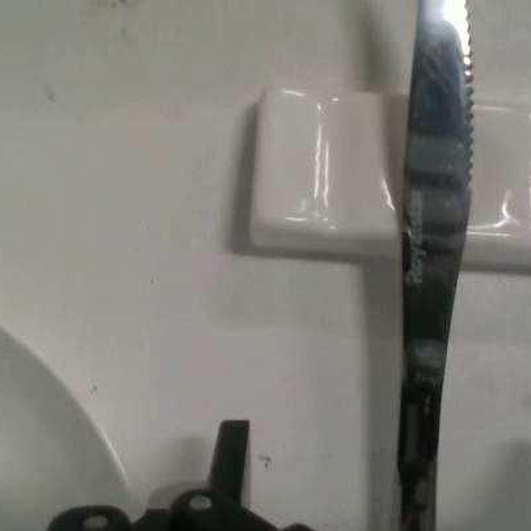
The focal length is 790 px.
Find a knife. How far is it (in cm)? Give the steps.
Location: (433, 262)
Opposite edges: (402, 283), (455, 285)
Apparent span = √((455 − 402)² + (285 − 283)²) = 53 px
Physical span ≈ 1.3 cm
Depth = focal length × physical span ÷ apparent span = 790 × 1.3 ÷ 53 = 19.4 cm
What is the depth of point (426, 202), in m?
0.20
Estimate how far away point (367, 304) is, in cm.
22.0
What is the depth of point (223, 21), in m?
0.23
